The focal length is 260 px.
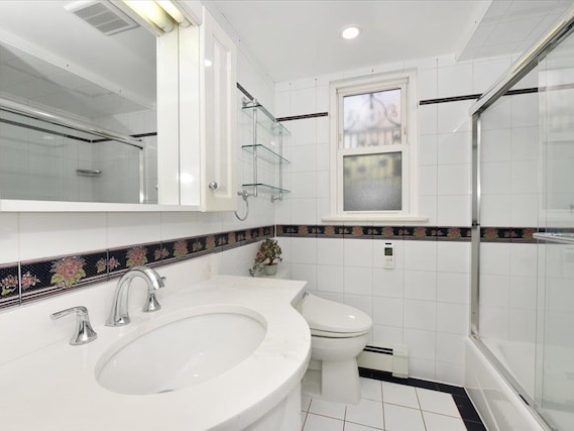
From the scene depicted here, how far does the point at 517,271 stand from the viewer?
162cm

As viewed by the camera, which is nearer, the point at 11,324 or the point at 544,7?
the point at 11,324

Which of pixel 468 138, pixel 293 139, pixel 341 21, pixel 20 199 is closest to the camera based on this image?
pixel 20 199

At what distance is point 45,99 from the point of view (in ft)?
2.11

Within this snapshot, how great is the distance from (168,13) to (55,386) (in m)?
1.14

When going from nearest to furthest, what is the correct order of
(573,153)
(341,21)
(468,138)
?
1. (573,153)
2. (341,21)
3. (468,138)

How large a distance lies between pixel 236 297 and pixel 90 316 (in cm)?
43

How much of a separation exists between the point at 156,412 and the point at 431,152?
195cm

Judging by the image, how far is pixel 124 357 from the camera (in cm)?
66

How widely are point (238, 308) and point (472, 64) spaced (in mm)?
2054

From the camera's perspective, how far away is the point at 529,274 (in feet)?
5.20

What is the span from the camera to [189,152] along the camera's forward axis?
1.02 metres

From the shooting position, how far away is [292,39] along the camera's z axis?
5.24 feet

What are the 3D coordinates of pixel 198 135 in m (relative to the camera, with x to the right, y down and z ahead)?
(-0.34, -0.31, 1.01)

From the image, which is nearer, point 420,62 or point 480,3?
point 480,3

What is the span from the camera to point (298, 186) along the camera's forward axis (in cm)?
206

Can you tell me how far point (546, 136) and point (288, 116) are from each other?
5.01 feet

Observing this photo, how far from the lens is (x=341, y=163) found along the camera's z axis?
202cm

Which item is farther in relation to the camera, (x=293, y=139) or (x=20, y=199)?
(x=293, y=139)

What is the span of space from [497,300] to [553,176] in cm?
88

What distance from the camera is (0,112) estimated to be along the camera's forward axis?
0.53 m

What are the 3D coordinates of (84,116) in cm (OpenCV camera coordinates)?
(-56, -27, 73)

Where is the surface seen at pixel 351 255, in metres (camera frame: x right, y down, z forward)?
(0.47, 0.30, 1.92)
